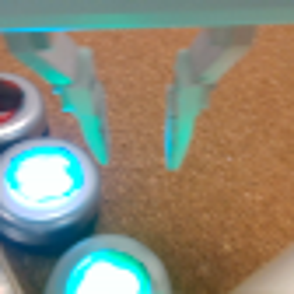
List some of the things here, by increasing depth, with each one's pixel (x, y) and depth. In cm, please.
1. silver round container: [64, 278]; 19.2 cm
2. silver round container: [50, 187]; 21.9 cm
3. silver round container: [29, 117]; 25.3 cm

